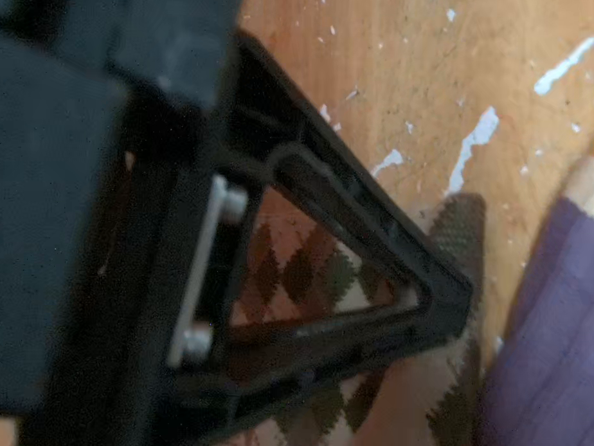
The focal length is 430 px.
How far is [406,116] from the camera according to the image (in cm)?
14.2

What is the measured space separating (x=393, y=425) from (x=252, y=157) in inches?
3.09

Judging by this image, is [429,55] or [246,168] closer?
[246,168]

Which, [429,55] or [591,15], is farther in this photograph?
[429,55]

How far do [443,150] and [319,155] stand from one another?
6.3 cm

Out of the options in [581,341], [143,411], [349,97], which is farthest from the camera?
[349,97]

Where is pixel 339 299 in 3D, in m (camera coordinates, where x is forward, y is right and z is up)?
(0.144, 0.015, -0.024)

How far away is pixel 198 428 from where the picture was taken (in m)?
0.073

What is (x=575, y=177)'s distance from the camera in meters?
0.094

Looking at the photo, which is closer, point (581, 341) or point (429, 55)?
point (581, 341)

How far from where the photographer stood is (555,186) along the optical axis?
0.346 feet

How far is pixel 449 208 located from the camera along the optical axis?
126mm

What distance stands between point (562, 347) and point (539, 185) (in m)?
0.043

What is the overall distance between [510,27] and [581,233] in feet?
0.204

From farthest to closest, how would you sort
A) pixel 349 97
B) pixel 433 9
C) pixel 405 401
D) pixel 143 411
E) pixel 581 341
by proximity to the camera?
pixel 349 97, pixel 433 9, pixel 405 401, pixel 581 341, pixel 143 411

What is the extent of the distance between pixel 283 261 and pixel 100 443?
101 mm

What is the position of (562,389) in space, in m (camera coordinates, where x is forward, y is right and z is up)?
(0.091, 0.064, -0.038)

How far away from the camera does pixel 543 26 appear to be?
112 mm

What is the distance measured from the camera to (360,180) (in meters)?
0.088

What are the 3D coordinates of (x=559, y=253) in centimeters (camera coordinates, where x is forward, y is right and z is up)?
(9.3, 6.4, -0.6)

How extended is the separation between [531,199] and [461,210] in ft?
0.067

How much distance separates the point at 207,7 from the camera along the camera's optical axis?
53 mm

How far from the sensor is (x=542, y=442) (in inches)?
3.69
